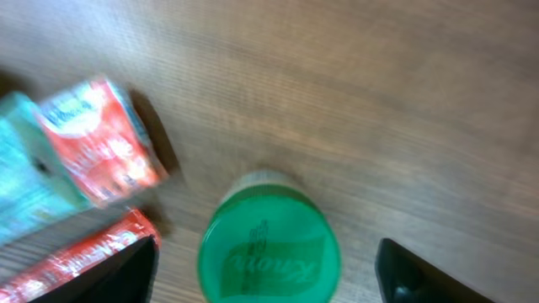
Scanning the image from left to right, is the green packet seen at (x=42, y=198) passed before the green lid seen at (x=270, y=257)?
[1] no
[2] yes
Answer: 2
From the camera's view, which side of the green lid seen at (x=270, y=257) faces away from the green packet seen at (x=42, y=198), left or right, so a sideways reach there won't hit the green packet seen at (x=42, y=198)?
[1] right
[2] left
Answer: 1
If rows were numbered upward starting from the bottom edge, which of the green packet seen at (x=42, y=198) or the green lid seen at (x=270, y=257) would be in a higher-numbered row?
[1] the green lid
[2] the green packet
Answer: 2
